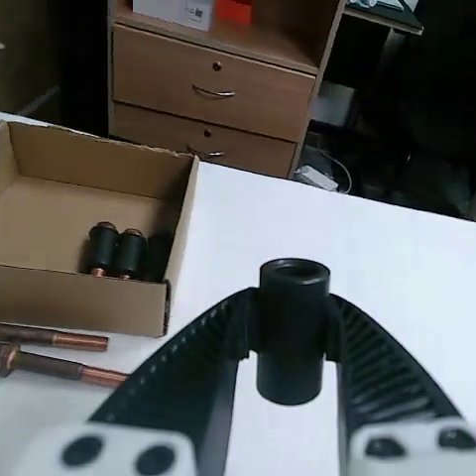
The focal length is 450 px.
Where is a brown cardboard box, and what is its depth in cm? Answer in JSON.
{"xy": [62, 180], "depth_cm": 35.9}
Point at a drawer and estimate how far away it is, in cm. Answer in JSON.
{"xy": [162, 73], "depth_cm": 92.4}
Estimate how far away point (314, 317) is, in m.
0.125
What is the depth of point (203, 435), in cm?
7.8
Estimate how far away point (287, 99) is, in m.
0.959
